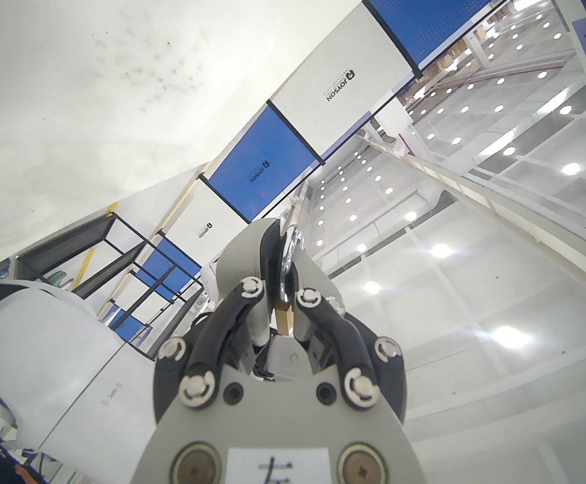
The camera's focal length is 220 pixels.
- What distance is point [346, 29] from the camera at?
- about 2242 mm
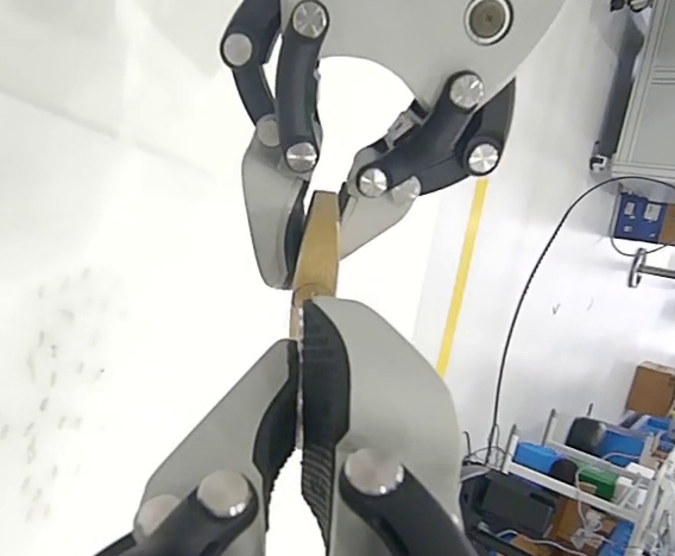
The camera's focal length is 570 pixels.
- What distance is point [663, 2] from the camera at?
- about 3099 mm
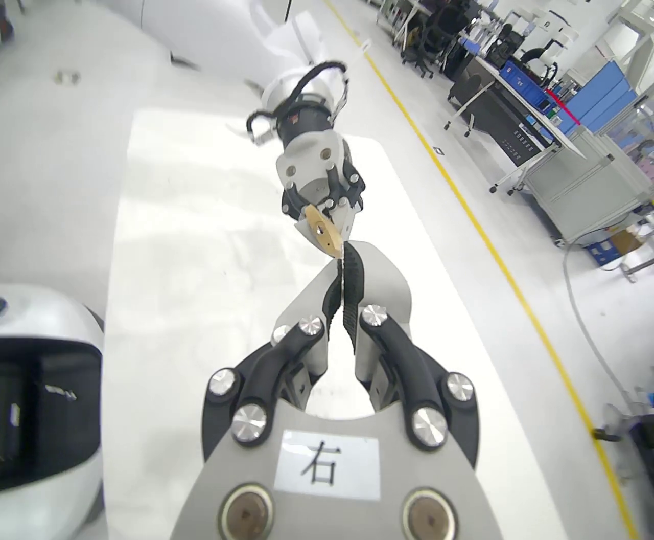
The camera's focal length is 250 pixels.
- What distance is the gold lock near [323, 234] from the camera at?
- about 202 mm
